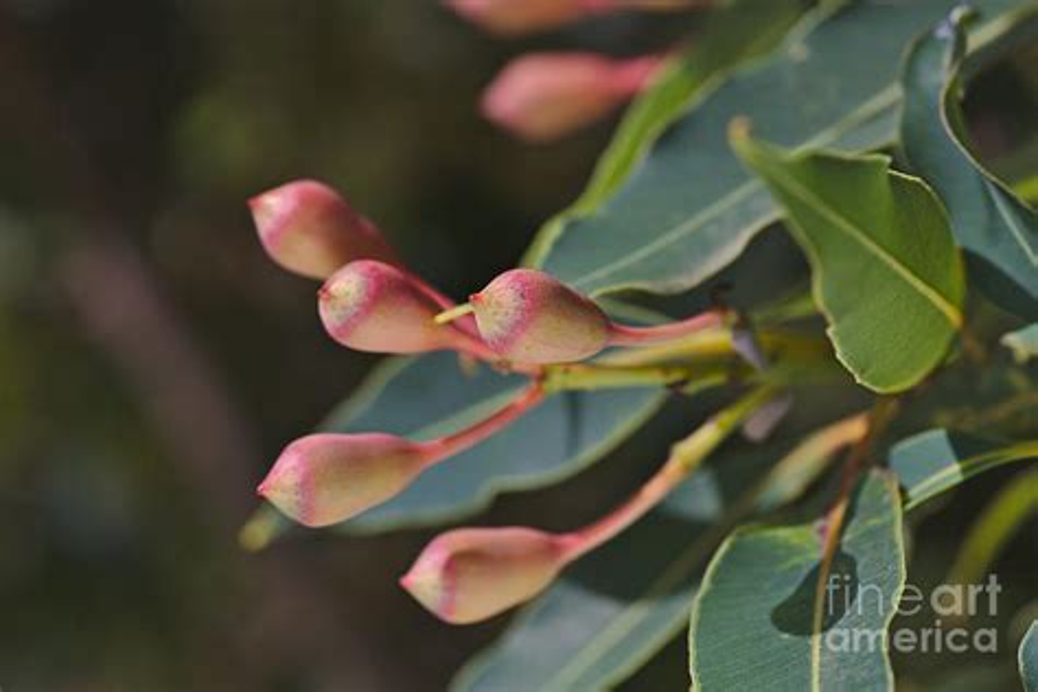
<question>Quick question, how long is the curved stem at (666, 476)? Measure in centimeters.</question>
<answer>About 3.0 cm</answer>
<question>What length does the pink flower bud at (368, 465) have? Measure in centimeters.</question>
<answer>About 2.9 cm</answer>
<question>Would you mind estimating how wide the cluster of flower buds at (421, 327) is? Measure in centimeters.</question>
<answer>About 5.0 cm</answer>
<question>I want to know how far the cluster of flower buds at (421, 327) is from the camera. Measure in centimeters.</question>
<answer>About 28.7 cm</answer>
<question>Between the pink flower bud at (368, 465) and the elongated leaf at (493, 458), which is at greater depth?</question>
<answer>The elongated leaf</answer>
